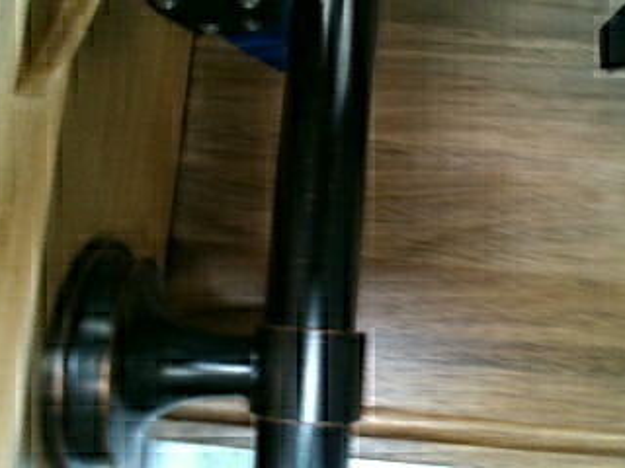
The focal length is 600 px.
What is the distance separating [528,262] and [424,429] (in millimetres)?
66

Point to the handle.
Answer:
(317,195)

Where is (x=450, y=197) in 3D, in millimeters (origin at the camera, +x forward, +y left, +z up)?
(207, -48, 13)

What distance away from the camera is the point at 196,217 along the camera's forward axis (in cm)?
20.5

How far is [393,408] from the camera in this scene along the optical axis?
7.81 inches

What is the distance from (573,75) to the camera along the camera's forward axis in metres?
0.213

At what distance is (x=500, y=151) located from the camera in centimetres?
20.9

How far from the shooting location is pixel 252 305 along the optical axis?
0.201m

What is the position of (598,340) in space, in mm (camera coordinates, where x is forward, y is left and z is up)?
(201, -96, -36)

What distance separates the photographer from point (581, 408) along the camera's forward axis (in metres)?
0.198

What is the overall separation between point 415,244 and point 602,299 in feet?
0.216

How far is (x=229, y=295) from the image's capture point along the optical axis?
7.94 inches

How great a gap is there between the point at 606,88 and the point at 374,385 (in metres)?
0.133

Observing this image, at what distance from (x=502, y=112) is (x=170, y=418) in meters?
0.153

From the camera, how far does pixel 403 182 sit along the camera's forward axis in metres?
0.208
